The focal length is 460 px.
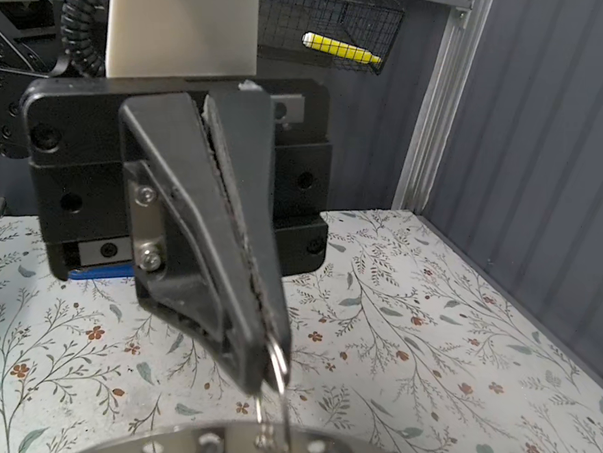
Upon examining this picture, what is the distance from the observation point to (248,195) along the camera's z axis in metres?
0.112

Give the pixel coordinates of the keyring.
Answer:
(272, 443)

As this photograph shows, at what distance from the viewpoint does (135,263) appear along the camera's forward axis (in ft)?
0.478

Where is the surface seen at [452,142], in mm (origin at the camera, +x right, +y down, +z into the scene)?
(279, -149, 874)

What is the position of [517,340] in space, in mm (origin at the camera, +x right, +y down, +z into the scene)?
(285, 140, 637)

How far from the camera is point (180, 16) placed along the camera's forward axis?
0.466 ft

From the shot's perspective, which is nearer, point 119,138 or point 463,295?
point 119,138

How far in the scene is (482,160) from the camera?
0.807m

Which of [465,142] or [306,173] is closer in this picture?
[306,173]

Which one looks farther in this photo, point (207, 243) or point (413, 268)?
point (413, 268)

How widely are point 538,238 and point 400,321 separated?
0.879 feet

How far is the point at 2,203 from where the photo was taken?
2.147 ft

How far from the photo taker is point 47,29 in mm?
239

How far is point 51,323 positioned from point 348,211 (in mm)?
524

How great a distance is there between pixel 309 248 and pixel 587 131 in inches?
24.04

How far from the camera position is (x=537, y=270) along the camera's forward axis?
0.721m

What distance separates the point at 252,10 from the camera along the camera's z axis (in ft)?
0.488
